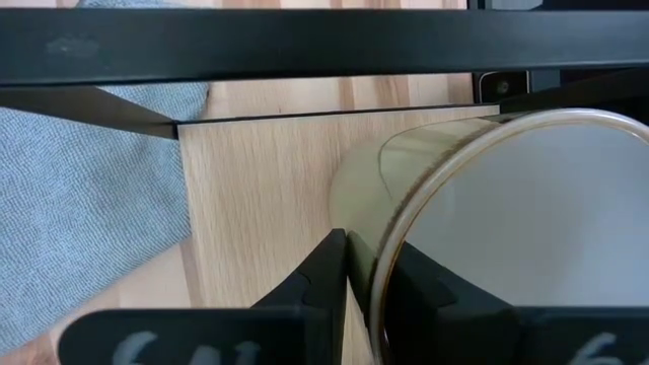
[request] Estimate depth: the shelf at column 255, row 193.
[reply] 19.0 cm.
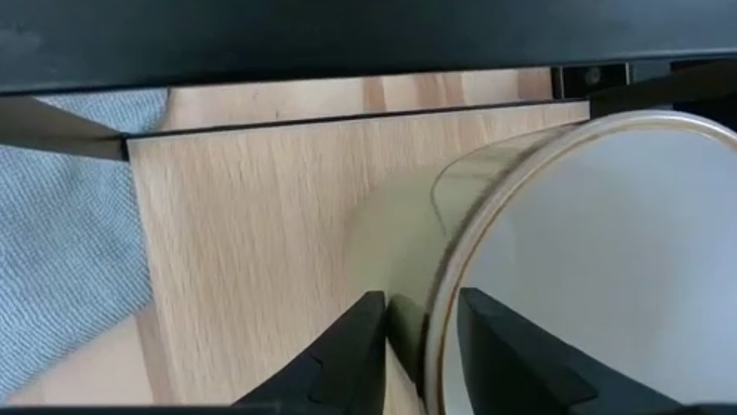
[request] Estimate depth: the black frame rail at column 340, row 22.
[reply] 5.9 cm.
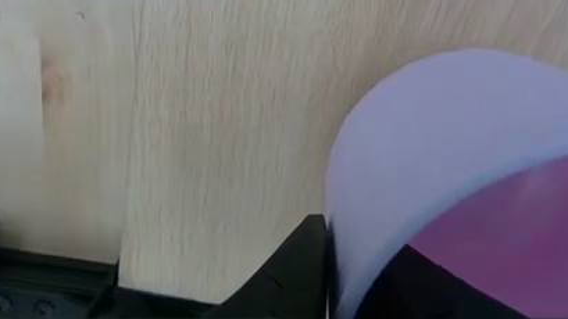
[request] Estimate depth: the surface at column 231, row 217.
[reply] 17.3 cm.
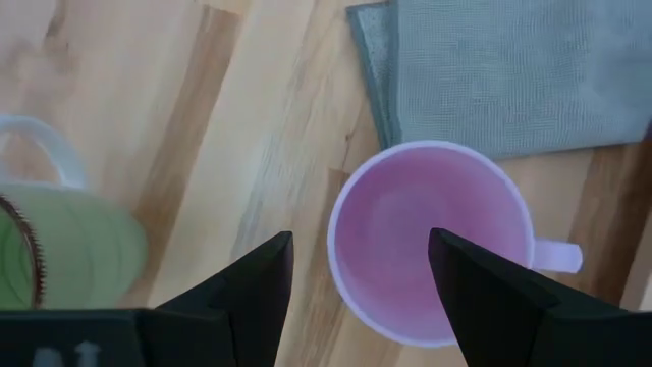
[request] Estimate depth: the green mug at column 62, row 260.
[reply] 13.4 cm.
